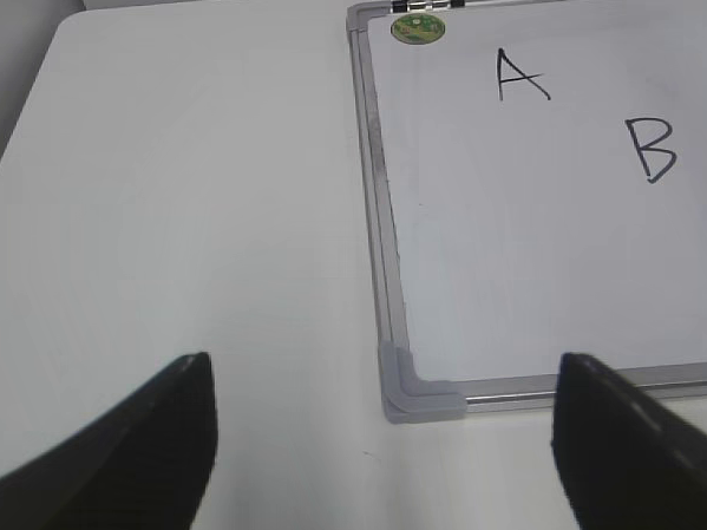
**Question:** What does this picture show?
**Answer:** A grey-framed whiteboard with the letters A and B handwritten in black lies on a plain white surface, with two dark, blurry gripper fingers at the bottom edge.

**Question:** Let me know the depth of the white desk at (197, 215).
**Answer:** ~0.454 meters

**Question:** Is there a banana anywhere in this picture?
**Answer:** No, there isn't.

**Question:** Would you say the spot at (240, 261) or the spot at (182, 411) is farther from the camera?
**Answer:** the spot at (240, 261)

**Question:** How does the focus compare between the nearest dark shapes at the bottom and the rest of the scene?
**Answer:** The dark shapes at the bottom are blurry, while the rest of the scene is fairly sharp.

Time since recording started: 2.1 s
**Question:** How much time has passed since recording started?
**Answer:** 2.1 s

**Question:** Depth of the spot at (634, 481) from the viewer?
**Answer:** ~0.088 meters

